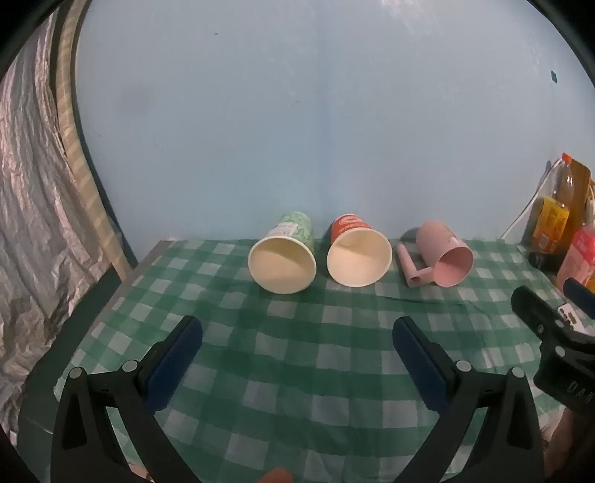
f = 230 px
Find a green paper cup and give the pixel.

(283, 256)

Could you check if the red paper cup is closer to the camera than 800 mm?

yep

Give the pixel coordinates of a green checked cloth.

(298, 372)

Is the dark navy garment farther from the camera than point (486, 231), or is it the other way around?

This image doesn't seem to have a dark navy garment in it.

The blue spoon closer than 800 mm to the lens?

The camera can't see the blue spoon from here.

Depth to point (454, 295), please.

The distance from the camera to point (454, 295) is 279 mm.

